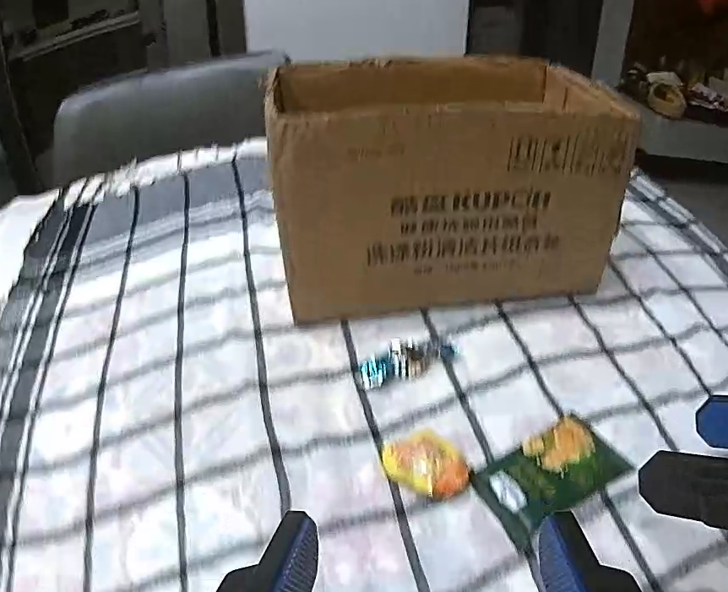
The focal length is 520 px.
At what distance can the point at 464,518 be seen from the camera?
0.242 m

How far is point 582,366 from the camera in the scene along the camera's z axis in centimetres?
32.1

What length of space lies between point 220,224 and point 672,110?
7.122ft

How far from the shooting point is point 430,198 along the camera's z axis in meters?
0.308

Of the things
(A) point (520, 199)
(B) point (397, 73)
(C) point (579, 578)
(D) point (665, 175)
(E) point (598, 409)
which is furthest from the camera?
(D) point (665, 175)

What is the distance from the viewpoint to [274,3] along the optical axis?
118.7 centimetres

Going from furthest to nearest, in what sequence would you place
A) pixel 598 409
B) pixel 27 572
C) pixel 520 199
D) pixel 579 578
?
pixel 520 199
pixel 598 409
pixel 27 572
pixel 579 578

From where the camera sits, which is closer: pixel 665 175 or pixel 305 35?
pixel 305 35

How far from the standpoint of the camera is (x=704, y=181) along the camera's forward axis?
7.478 ft

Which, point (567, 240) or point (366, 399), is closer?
point (366, 399)

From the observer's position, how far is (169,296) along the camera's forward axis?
0.405m

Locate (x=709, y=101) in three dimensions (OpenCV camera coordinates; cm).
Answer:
(156.4, -100.9, 194.3)

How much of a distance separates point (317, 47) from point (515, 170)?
1.174 metres

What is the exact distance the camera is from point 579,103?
0.366m

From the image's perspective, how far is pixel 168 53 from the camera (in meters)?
1.414

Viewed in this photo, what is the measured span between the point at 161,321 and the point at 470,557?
0.923ft

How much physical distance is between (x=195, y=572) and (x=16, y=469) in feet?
0.526

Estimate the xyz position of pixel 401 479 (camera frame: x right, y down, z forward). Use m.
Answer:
(0.018, 0.093, 0.253)

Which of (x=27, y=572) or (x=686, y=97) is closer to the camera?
(x=27, y=572)

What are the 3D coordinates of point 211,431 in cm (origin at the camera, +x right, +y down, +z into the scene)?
(-9.3, 7.8, 29.5)

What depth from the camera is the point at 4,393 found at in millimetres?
332

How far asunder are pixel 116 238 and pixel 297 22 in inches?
38.96

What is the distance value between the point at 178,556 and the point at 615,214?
0.346 m
